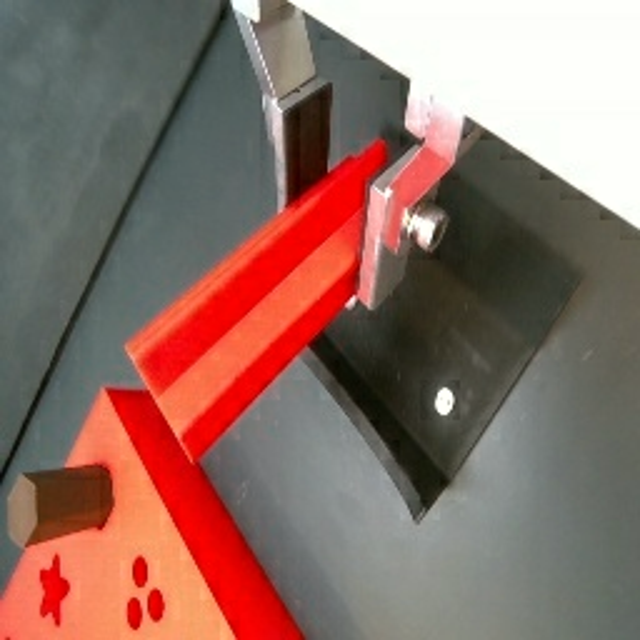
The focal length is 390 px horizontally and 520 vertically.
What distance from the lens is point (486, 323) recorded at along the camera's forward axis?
0.218m

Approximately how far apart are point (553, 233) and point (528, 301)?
3.7 cm

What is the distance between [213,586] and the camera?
9.16 inches

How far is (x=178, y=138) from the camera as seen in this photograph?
14.02 inches

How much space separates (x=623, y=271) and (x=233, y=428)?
0.824 ft

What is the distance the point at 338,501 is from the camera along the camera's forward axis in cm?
25.1

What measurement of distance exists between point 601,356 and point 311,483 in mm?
175

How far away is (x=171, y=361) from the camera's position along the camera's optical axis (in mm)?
115

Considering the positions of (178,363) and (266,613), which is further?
(266,613)

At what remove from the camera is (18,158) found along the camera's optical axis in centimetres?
34.1

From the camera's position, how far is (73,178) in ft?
1.163

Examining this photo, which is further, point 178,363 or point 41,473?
point 41,473

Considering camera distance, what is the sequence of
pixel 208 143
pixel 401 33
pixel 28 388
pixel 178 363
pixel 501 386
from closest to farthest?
pixel 401 33
pixel 178 363
pixel 501 386
pixel 208 143
pixel 28 388

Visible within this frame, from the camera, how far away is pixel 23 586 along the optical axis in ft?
1.008

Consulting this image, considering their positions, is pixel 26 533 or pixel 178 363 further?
pixel 26 533

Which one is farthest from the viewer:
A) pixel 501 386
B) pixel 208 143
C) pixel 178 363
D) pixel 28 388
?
pixel 28 388

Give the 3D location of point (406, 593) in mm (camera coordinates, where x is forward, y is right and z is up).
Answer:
(227, 55, -119)

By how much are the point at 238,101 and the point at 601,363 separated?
292mm

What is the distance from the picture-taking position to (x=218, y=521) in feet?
0.902

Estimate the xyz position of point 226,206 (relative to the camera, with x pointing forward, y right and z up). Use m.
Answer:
(0.322, -0.071, 0.072)

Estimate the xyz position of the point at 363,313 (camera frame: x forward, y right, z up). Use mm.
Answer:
(251, 33, 4)

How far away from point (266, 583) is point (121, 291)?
0.240 metres

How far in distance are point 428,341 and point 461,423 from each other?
0.039 meters
